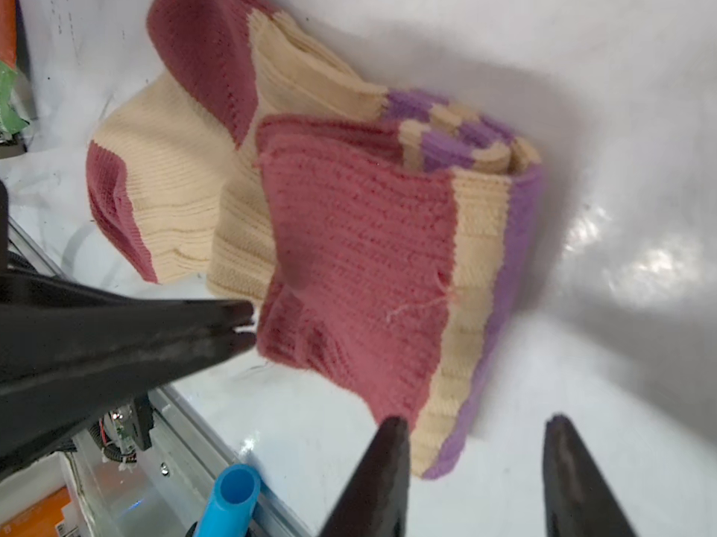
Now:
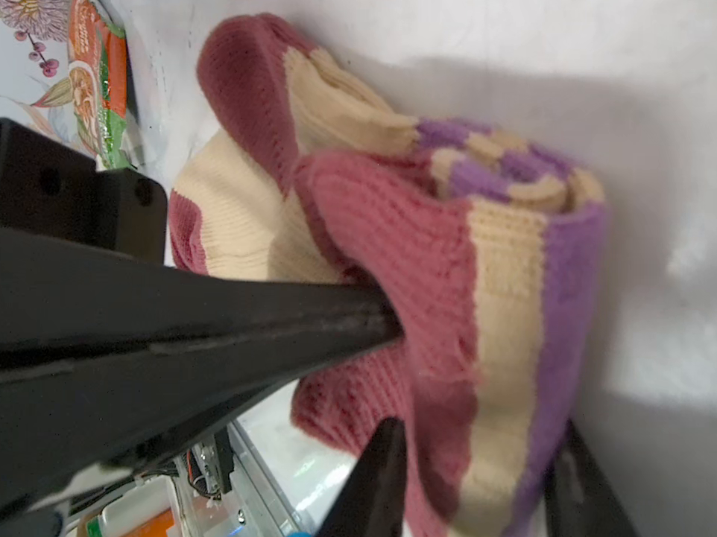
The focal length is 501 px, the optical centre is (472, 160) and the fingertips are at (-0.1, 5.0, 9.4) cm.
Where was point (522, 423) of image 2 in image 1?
[481, 324]
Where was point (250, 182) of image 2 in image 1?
[196, 131]
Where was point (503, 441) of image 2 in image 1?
[467, 339]
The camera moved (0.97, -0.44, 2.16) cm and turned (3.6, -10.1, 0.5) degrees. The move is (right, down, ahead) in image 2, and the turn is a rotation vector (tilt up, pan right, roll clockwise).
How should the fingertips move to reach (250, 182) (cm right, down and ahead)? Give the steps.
In image 1: (196, 131)
Lens distortion: small
With the camera's turn undone = (196, 131) rotated by (-3.6, 10.1, -0.5) degrees = (302, 165)
Shift in x = 302 - 250 = 52 px
Pixels from centre = 302 - 472 = -170 px
Depth = (focal length * move right - pixels from centre * move ahead) / shift = (501 * 0.97 - (-170) * 2.16) / 52 = (485.97 - (-367.2)) / 52 = 853.17 / 52 = 16.4 cm
Right of the camera = (x - centre x) * depth / focal length = (250 - 472) * 16.4 / 501 = -7.3 cm
Down from the camera = (y - centre y) * depth / focal length = (182 - 160) * 16.4 / 501 = 0.7 cm
Offset = (right, down, depth) - fingertips = (-7.3, 0.7, 16.4) - (-0.1, 5.0, 9.4) = (-7.2, -4.3, 7.0) cm
Between the fingers? no
